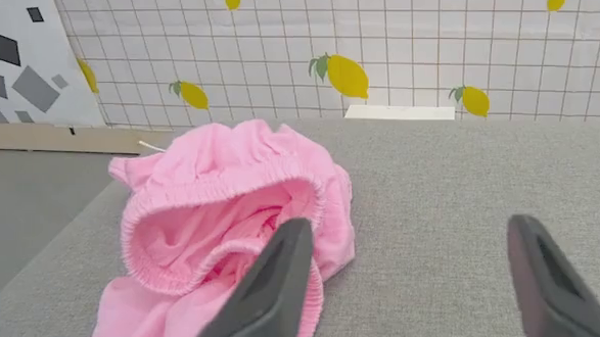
The distance between the lens and the spot at pixel (80, 89) is 119.5 centimetres.
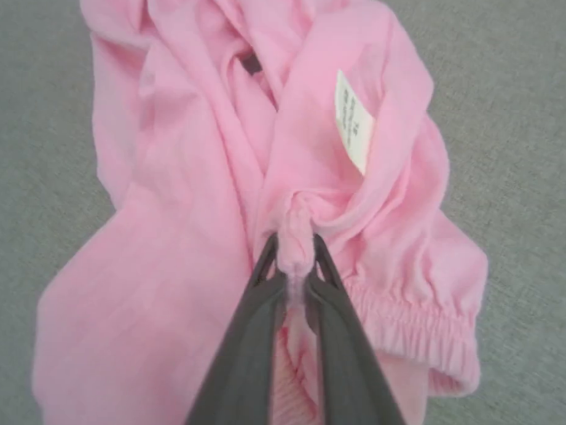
The distance between the lens and the spot at pixel (469, 43) is 16.7 centimetres.
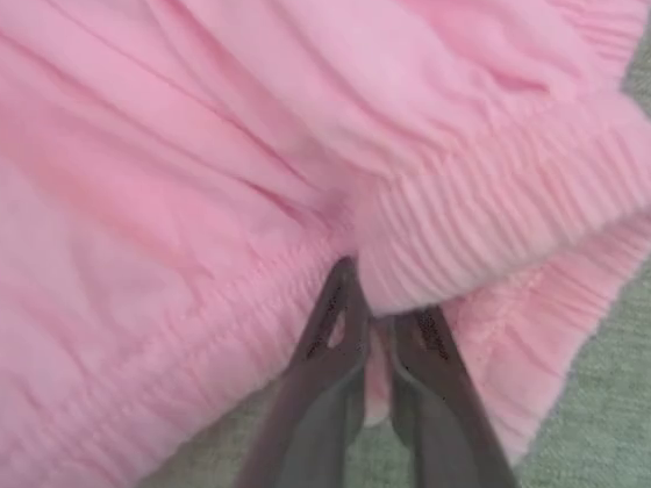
The distance between the lens and the spot at pixel (97, 265) is 10.8 centimetres.
